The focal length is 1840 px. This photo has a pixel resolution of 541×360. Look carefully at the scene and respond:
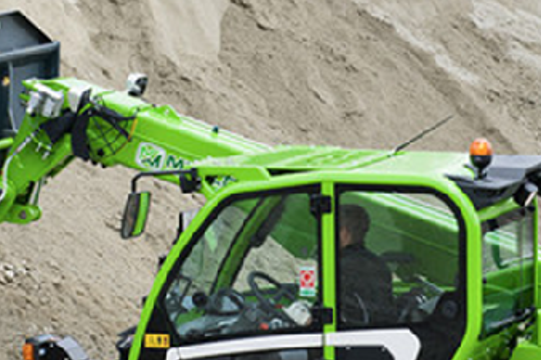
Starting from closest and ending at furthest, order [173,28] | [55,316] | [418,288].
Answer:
1. [418,288]
2. [55,316]
3. [173,28]

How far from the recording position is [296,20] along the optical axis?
74.5ft

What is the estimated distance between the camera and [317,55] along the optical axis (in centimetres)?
2233

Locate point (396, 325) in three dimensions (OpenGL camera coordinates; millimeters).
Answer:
(606, -703, -8899)

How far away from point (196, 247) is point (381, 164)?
1.06m

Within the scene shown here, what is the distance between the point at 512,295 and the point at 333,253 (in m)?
1.05

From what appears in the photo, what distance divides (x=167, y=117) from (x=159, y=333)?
1444mm

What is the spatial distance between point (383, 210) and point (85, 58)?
34.1ft

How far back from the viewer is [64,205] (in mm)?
15411

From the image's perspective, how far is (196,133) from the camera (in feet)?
33.1

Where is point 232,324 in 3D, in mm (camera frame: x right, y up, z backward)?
(-189, -723, -9241)

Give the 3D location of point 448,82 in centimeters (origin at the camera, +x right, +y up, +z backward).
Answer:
(223, 122, -2312)

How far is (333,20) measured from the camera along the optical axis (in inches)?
912

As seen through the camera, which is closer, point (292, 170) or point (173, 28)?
point (292, 170)

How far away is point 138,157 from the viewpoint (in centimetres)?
1019

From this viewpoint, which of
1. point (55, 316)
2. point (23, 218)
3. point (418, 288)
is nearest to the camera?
point (418, 288)

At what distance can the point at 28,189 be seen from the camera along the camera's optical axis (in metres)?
10.7

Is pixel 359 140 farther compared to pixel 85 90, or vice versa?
pixel 359 140

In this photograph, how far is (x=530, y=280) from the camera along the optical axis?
962cm

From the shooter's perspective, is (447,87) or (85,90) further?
(447,87)

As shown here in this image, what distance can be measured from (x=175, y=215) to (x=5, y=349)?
179 inches

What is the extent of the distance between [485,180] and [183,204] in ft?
27.1

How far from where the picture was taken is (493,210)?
357 inches
